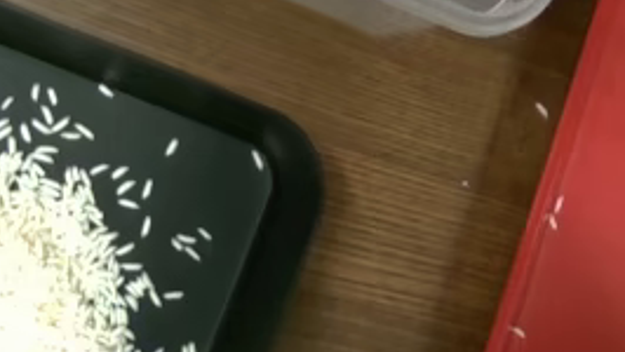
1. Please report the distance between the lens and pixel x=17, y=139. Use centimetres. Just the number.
24.9
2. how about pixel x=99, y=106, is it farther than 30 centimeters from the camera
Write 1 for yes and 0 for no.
0
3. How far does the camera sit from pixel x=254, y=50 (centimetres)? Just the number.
26.5
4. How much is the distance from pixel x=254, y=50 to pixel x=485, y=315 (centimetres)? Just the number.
13.0
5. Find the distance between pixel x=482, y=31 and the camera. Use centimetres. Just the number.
17.8
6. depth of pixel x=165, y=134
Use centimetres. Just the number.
25.8
